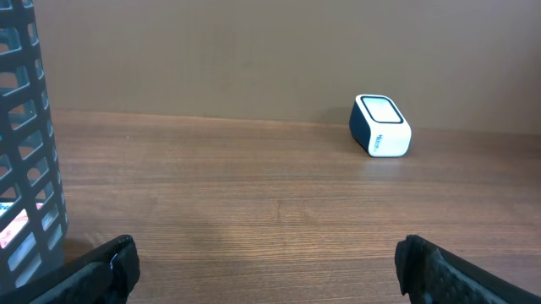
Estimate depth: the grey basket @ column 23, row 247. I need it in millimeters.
198 mm
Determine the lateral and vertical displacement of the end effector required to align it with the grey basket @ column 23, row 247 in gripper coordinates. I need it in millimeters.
Left 181 mm, down 77 mm
